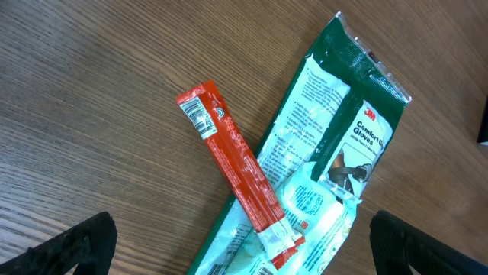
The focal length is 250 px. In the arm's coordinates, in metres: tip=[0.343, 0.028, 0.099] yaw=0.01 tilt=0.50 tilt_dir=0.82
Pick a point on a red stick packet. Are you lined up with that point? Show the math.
Red stick packet: at (200, 102)
Where the gripper would land: (193, 166)
Offset right in the picture ≈ 0.006 m
Offset up in the picture ≈ 0.051 m
Picture right, in the arm's axes = (cos(yaw), sin(yaw)) = (cos(0.01), sin(0.01)) = (1.000, 0.010)
Picture up, in the arm's axes = (-sin(yaw), cos(yaw)) = (-0.010, 1.000)
Move = offset right · picture right + offset up · picture up = 0.006 · (1.000, 0.010) + 0.051 · (-0.010, 1.000) = (0.005, 0.051) m
New position = tip + move = (0.343, 0.028) + (0.005, 0.051) = (0.348, 0.079) m
Length of the move = √(0.005² + 0.051²) = 0.051 m
Lined up (within 0.02 m)? 0.051 ≥ 0.02, so no
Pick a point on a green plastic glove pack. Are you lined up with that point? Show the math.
Green plastic glove pack: at (328, 137)
Where the gripper would land: (193, 166)
Offset right in the picture ≈ 0.122 m
Offset up in the picture ≈ 0.023 m
Picture right, in the arm's axes = (cos(yaw), sin(yaw)) = (cos(0.01), sin(0.01)) = (1.000, 0.010)
Picture up, in the arm's axes = (-sin(yaw), cos(yaw)) = (-0.010, 1.000)
Move = offset right · picture right + offset up · picture up = 0.122 · (1.000, 0.010) + 0.023 · (-0.010, 1.000) = (0.122, 0.024) m
New position = tip + move = (0.343, 0.028) + (0.122, 0.024) = (0.465, 0.052) m
Length of the move = √(0.122² + 0.024²) = 0.124 m
Lined up (within 0.02 m)? 0.124 ≥ 0.02, so no
